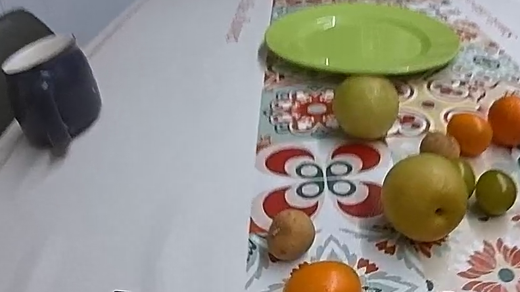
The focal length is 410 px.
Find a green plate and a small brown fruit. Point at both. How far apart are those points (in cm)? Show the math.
Green plate: pixel (344, 37), depth ~ 44.8 cm
Small brown fruit: pixel (292, 232), depth ~ 21.3 cm
Gap across the image ~ 21.2 cm
Depth gap = 44.8 - 21.3 = 23.5 cm
Total distance = sqrt(gap across the image**2 + depth gap**2) = sqrt(21.2**2 + 23.5**2) = 31.6 cm
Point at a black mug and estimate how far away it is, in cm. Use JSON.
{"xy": [55, 98], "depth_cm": 31.4}
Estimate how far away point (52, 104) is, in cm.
29.4
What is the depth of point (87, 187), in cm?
29.2
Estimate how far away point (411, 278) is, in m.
0.209
